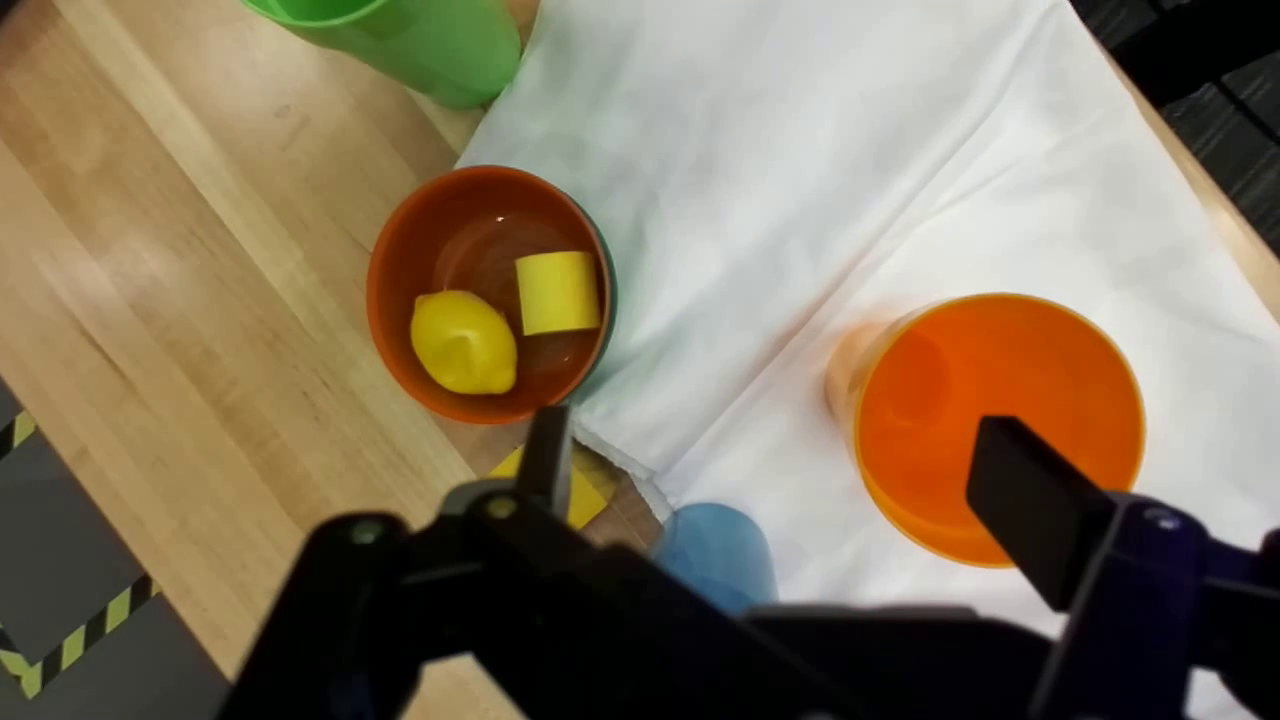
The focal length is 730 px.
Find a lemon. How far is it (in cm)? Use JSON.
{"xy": [462, 343], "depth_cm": 34.4}
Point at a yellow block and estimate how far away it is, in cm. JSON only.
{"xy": [588, 494], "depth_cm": 35.5}
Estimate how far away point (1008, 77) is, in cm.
35.6
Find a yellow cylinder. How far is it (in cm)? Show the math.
Location: (558, 293)
Edges: (553, 252), (562, 332)
Apparent span = sqrt((562 - 553)**2 + (332 - 252)**2) = 81 px
Physical span ~ 3.8 cm
Distance = focal length * physical span / apparent span = 730 * 3.8 / 81 = 34.2 cm
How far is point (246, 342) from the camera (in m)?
0.42
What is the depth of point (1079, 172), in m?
0.36
